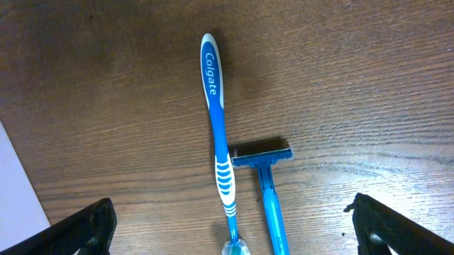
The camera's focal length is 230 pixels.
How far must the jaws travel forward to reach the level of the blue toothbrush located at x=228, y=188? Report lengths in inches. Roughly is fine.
~2 inches

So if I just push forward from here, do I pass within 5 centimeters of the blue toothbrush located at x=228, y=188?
yes

